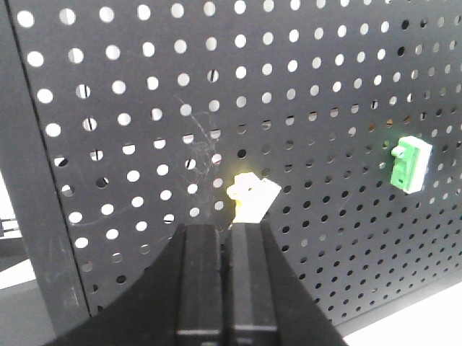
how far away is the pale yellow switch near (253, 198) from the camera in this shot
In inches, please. Maybe 8.2 in.
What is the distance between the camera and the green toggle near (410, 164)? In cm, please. 24.6 cm.
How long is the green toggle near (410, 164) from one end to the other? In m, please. I'd put the green toggle near (410, 164) at 0.038 m.
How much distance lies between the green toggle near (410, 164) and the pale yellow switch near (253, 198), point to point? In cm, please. Estimated: 11.9 cm.
